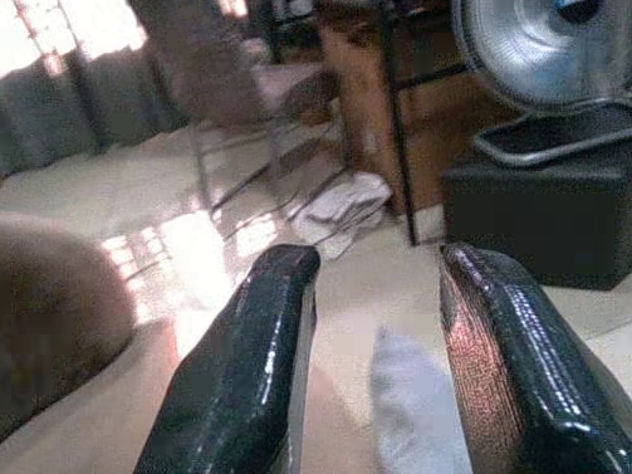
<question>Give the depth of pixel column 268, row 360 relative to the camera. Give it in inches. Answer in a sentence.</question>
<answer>In camera coordinates, pixel column 268, row 360 has a depth of 2.5 inches.</answer>
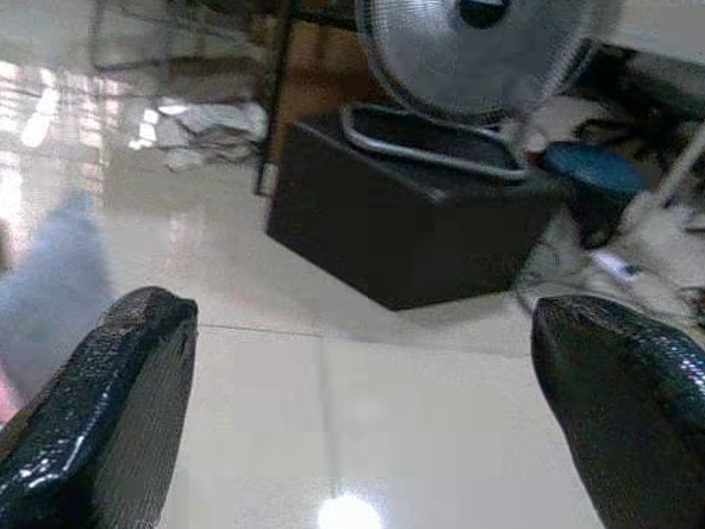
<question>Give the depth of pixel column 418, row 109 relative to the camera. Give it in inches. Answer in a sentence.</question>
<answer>In camera coordinates, pixel column 418, row 109 has a depth of 43.7 inches.</answer>
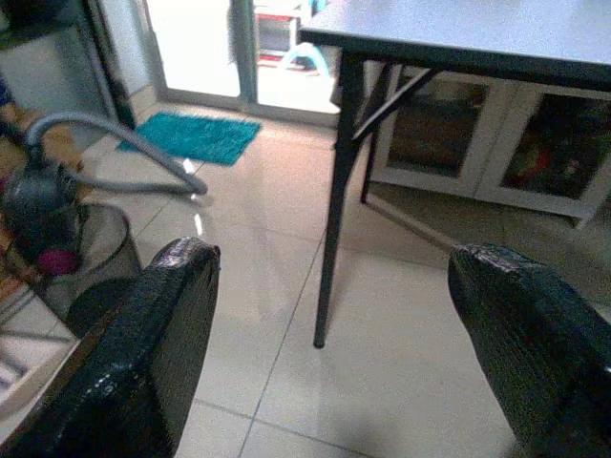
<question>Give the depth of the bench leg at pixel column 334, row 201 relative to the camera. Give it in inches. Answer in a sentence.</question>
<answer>In camera coordinates, the bench leg at pixel column 334, row 201 has a depth of 26.4 inches.</answer>
